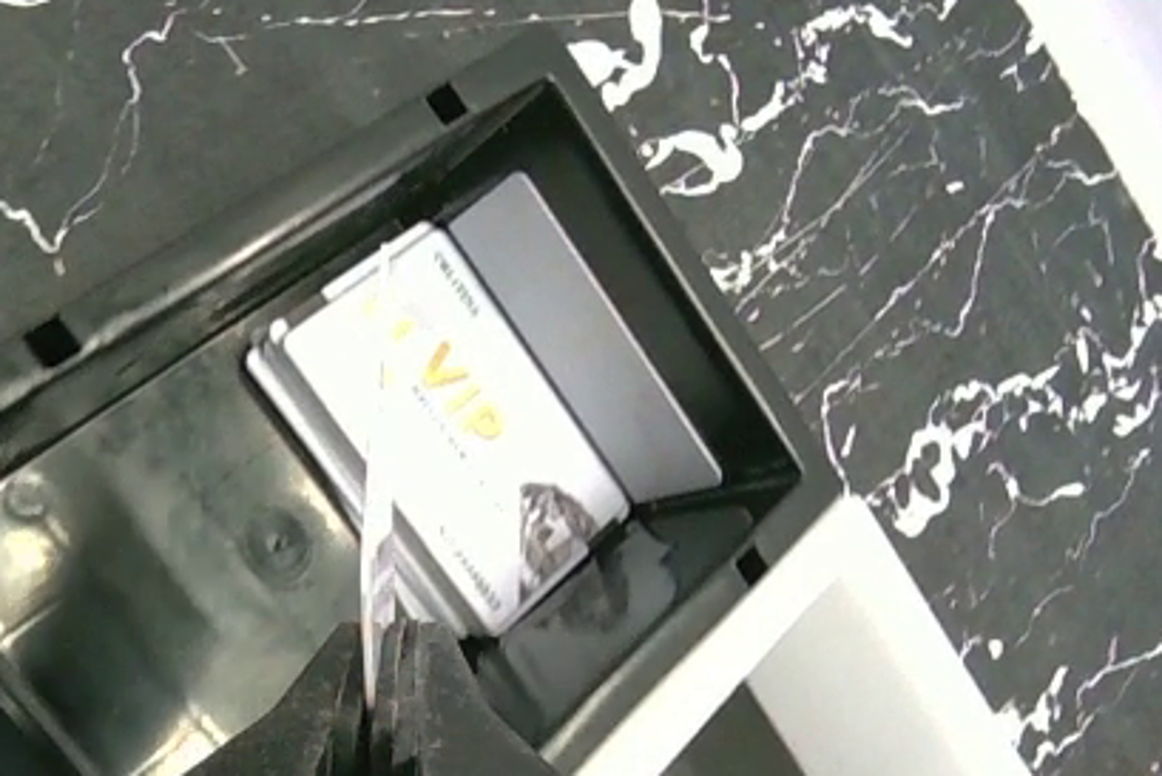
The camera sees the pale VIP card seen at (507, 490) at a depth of 27.6 cm.
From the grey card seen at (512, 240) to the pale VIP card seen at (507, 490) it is 6.0 cm.
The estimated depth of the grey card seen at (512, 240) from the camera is 25.9 cm.
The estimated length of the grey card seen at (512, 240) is 8.5 cm.
